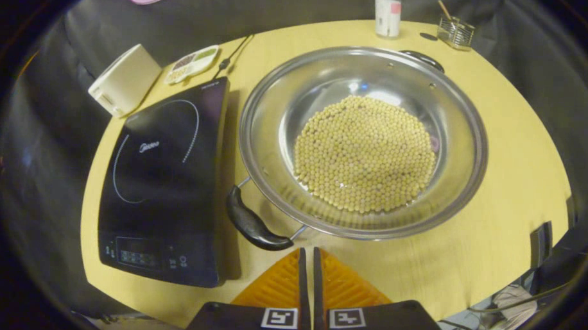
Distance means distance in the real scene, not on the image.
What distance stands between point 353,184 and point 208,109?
231mm

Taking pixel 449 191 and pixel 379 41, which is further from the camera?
pixel 379 41

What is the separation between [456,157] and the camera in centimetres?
18.1

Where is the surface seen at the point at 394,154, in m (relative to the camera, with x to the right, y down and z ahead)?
(0.122, -0.015, 0.229)

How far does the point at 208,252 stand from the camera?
0.177 metres

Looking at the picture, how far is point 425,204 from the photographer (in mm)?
176

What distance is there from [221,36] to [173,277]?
680 millimetres

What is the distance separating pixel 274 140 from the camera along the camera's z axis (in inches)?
9.81

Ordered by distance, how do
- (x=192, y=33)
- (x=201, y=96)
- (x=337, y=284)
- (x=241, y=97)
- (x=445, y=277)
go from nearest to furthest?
(x=337, y=284)
(x=445, y=277)
(x=201, y=96)
(x=241, y=97)
(x=192, y=33)

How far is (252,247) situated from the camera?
0.214 meters

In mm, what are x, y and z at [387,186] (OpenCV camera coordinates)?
(104, 28, 212)

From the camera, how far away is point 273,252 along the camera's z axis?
20.8 centimetres

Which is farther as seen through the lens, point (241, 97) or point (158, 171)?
point (241, 97)

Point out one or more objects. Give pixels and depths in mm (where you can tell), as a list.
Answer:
- white boxy appliance (124, 87)
- flat black induction cooktop (165, 183): 226 mm
- small clear bottle (388, 11)
- stick (444, 9)
- round yellow wooden table (513, 202)

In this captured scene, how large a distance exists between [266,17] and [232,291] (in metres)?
0.713

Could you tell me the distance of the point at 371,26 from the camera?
434 mm

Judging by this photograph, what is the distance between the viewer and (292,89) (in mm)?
259

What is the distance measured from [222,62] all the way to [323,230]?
0.437 m
